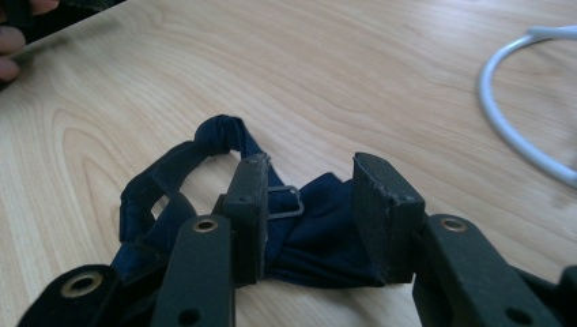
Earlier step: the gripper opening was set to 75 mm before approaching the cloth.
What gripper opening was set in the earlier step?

75 mm

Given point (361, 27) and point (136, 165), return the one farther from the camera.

It's point (361, 27).

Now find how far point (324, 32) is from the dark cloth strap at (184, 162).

Roughly 0.150 meters in a straight line.

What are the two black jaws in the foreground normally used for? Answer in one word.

Gripping

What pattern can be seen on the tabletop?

Light wood grain

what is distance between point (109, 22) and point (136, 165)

Estimated: 0.217 meters.

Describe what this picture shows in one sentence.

Two black gripper jaws are positioned around a dark navy cloth item with a strap and a metal clasp on a light wooden table, with part of a white cable to the right.

